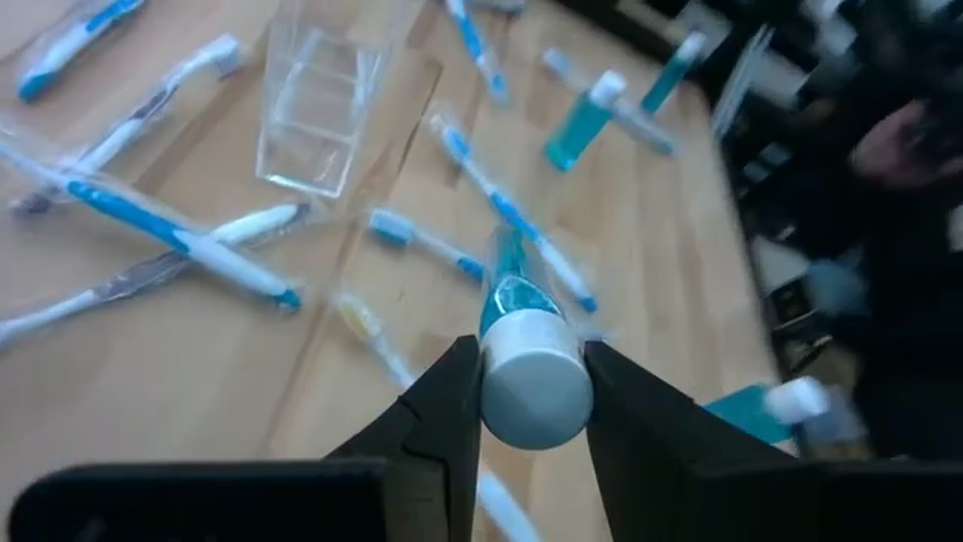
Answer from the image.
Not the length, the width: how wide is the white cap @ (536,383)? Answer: roughly 2.0cm
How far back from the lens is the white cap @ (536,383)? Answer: It's about 9.1cm away.
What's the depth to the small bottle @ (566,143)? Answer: Looks like 38.5cm.
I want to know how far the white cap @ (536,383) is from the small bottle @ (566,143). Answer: 32.4cm
